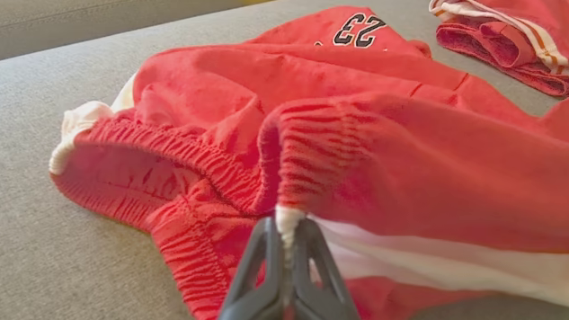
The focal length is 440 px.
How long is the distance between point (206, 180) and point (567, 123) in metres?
0.25

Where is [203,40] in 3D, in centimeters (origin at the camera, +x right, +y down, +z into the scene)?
(-6.7, -9.9, 36.2)

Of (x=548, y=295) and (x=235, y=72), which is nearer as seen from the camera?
(x=548, y=295)

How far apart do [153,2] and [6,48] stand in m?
0.19

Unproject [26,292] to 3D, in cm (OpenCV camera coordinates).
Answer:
(-10.2, 5.2, 17.1)

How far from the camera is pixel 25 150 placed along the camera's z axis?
236 millimetres

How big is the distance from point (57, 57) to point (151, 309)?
0.777 feet

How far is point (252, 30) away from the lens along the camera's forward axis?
383 millimetres

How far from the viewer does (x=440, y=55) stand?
37.4 centimetres

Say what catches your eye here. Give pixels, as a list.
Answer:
- garment (358,157)

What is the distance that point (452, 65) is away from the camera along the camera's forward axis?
0.36 metres

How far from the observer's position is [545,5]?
0.39 metres

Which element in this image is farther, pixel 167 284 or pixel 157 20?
pixel 157 20

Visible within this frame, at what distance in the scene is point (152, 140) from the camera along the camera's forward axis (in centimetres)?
17.8

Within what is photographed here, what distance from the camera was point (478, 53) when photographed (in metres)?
0.37

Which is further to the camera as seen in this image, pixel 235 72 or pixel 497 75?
pixel 497 75

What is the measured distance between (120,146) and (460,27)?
31.4cm

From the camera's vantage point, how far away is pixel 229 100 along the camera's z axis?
0.22m
